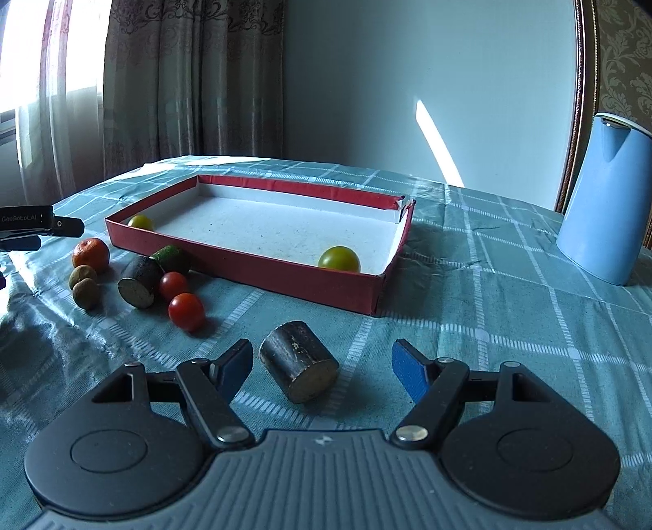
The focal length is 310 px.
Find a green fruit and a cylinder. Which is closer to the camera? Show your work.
Green fruit: pixel (340, 258), depth ≈ 24.1 cm
Cylinder: pixel (295, 357), depth ≈ 15.1 cm
Comparison: 15.1 < 24.1
Closer to the camera: cylinder
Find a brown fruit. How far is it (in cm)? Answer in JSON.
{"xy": [82, 271], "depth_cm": 21.9}
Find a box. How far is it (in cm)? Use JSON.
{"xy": [259, 232], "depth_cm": 33.9}
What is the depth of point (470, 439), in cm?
5.1
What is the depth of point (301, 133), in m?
1.325
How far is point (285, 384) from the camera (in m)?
0.148
